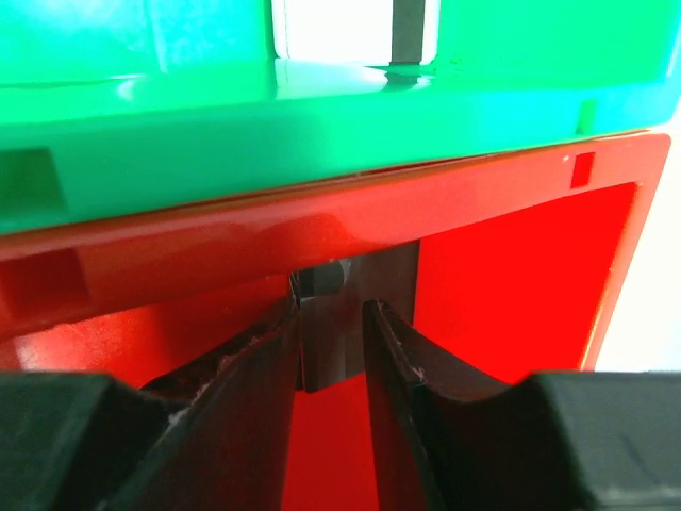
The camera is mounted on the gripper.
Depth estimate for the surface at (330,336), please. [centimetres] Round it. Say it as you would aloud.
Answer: Sixteen centimetres
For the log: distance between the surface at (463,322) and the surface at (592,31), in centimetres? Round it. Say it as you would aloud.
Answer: Ten centimetres
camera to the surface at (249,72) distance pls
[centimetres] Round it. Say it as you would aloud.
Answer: Ten centimetres
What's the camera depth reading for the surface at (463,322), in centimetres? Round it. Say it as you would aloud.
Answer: Fifteen centimetres
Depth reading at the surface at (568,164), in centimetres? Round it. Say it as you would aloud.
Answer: Eight centimetres
